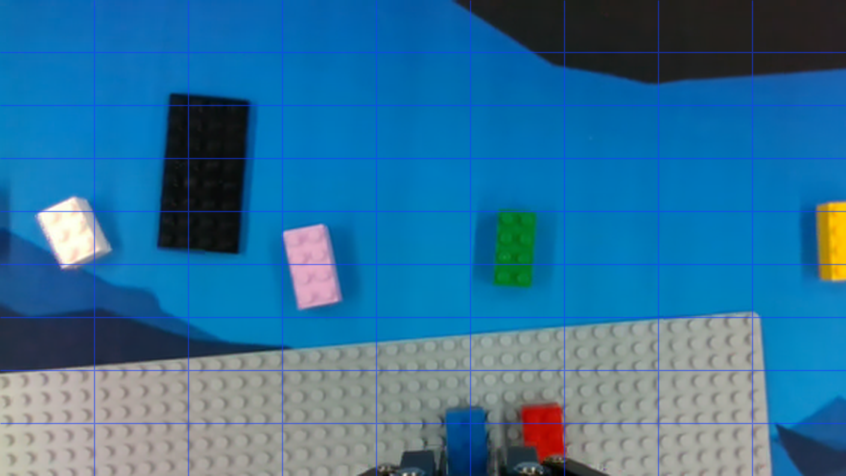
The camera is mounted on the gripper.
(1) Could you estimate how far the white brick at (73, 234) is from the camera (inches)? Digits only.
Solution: 10.7
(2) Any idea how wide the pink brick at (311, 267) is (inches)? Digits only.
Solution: 0.7
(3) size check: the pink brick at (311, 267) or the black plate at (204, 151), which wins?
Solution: black plate
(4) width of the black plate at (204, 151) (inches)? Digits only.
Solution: 1.3
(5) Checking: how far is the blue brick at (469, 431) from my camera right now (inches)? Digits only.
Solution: 10.8
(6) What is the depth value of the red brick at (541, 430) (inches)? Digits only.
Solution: 10.9
